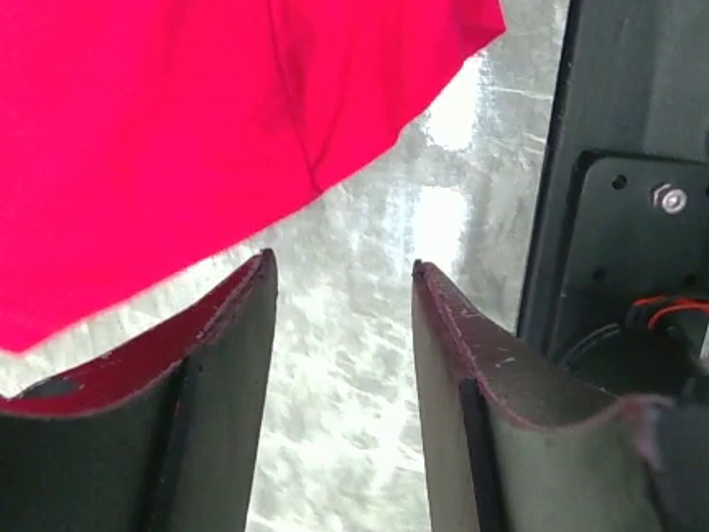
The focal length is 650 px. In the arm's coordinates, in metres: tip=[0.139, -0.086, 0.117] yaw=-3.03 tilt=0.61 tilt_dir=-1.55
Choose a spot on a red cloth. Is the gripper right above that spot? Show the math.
Red cloth: pixel (139, 18)
Going straight down, the gripper lands at: (339, 166)
Offset right in the picture ≈ -0.073 m
Offset up in the picture ≈ 0.056 m
Picture right, in the arm's axes = (cos(yaw), sin(yaw)) = (cos(-3.03), sin(-3.03)) = (-0.994, -0.111)
Picture up, in the arm's axes = (-sin(yaw), cos(yaw)) = (0.111, -0.994)
Move = offset right × picture right + offset up × picture up = -0.073 × (-0.994, -0.111) + 0.056 × (0.111, -0.994) = (0.079, -0.048) m
Goal = tip + move = (0.139, -0.086) + (0.079, -0.048) = (0.218, -0.134) m
Length of the move = √(0.079² + (-0.048)²) = 0.092 m
Lined up (within 0.02 m)? 0.092 ≥ 0.02, so no
